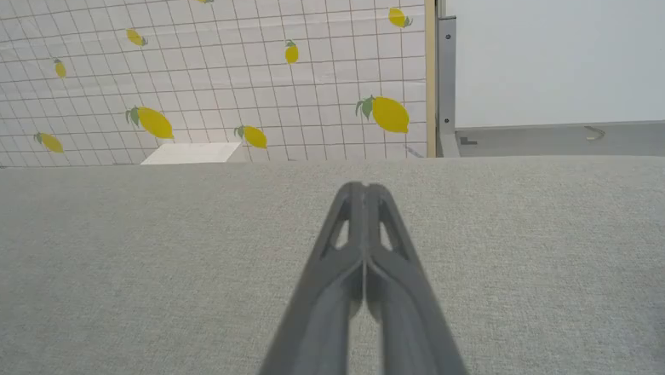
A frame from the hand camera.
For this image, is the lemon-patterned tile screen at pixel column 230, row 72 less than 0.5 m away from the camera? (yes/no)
No.
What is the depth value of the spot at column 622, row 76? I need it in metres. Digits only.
0.967
